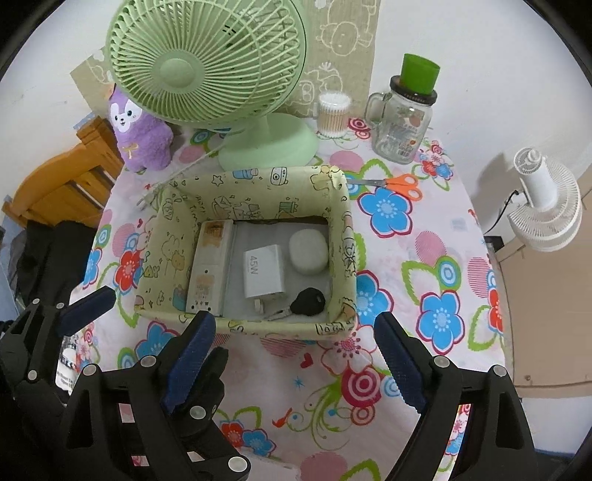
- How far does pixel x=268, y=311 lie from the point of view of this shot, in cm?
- 25.1 cm
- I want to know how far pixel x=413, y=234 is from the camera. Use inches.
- 11.3 in
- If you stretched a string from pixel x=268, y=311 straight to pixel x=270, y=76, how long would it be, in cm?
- 24.1 cm
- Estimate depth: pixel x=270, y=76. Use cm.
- 15.6 cm
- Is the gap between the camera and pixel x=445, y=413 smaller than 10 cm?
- yes
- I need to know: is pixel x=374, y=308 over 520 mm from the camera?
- no
